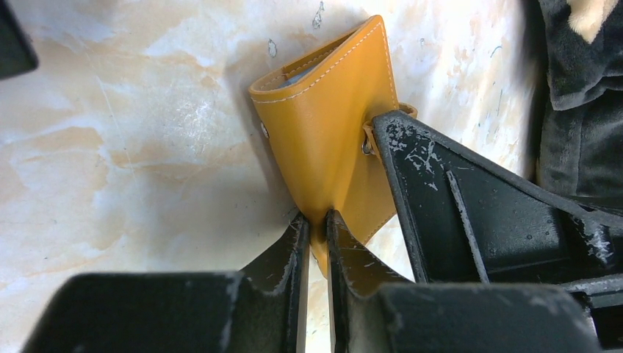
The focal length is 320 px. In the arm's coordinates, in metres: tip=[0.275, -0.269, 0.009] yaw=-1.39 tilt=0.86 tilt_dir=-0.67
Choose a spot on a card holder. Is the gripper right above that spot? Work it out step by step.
Card holder: pixel (319, 97)
Going straight down, the gripper lands at: (316, 217)
Error right in the image ≈ -0.008 m
Error up in the image ≈ 0.056 m
Image right, in the arm's axes = (cos(yaw), sin(yaw)) = (cos(-1.39), sin(-1.39)) = (0.180, -0.984)
Image up, in the arm's axes = (-sin(yaw), cos(yaw)) = (0.984, 0.180)
Move = error right · image right + error up · image up = -0.008 · (0.180, -0.984) + 0.056 · (0.984, 0.180) = (0.054, 0.018) m
Goal = tip + move = (0.275, -0.269) + (0.054, 0.018) = (0.329, -0.251) m
Distance to move = √(0.054² + 0.018²) = 0.057 m
Lined up (within 0.02 m)? 0.057 ≥ 0.02, so no
